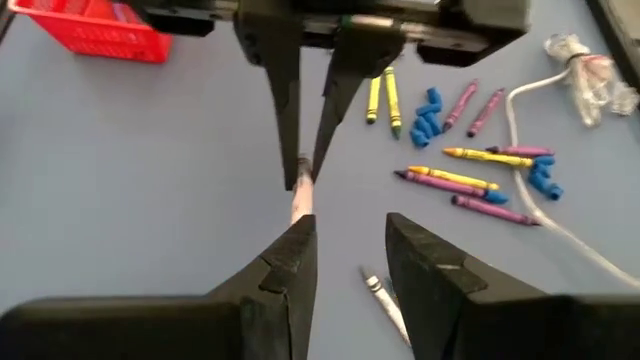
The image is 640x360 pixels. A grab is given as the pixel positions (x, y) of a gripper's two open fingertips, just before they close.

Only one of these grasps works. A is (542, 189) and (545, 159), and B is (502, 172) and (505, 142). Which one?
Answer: B

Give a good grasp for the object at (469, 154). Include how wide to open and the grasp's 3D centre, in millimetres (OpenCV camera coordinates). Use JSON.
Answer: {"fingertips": [[504, 186], [522, 134]], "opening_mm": 76, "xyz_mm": [208, -21, 342]}

